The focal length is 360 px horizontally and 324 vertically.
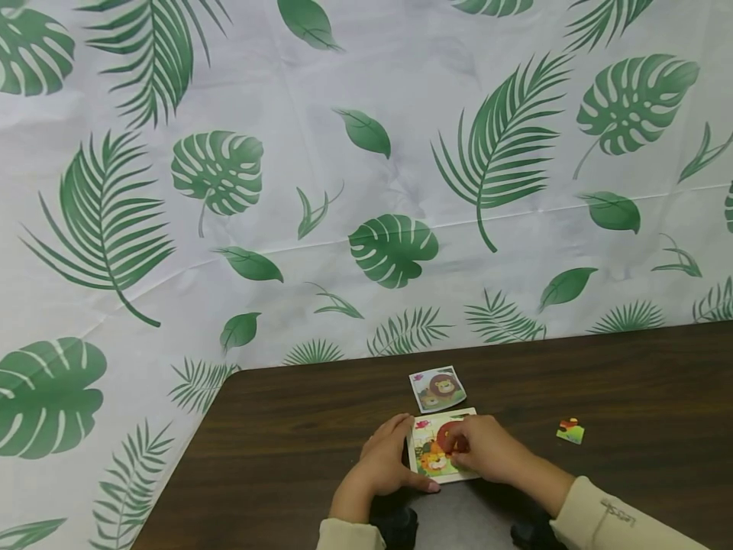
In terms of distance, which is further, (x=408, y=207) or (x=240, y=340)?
(x=240, y=340)

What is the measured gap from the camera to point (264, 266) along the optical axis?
63.0 centimetres

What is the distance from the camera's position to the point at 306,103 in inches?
19.95

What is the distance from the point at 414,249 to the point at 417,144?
0.180 meters

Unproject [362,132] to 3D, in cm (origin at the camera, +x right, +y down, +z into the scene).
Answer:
(-0.4, -22.4, 52.0)

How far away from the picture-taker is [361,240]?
2.001 feet

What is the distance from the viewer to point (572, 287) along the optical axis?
61.7cm

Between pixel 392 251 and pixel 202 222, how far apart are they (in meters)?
0.308

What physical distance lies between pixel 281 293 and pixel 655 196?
635 mm

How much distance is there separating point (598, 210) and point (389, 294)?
1.229ft

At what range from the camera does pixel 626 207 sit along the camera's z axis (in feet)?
1.774

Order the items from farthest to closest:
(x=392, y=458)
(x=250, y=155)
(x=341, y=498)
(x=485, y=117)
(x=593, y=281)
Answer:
(x=593, y=281) → (x=250, y=155) → (x=485, y=117) → (x=392, y=458) → (x=341, y=498)

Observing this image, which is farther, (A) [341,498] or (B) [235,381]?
(B) [235,381]

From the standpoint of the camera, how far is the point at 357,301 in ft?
2.176

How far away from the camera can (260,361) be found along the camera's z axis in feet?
2.426

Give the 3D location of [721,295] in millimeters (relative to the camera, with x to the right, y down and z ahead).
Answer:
(635, 41, 600)

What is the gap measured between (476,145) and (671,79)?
0.268m

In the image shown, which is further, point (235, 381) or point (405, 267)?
point (235, 381)

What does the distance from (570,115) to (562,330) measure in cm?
40.8

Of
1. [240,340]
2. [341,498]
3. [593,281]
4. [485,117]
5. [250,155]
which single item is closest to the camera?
[341,498]

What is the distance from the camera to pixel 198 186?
0.577 metres

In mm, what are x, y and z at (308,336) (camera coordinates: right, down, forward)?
(-108, 130, 703)

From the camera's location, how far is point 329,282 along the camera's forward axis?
64.6cm
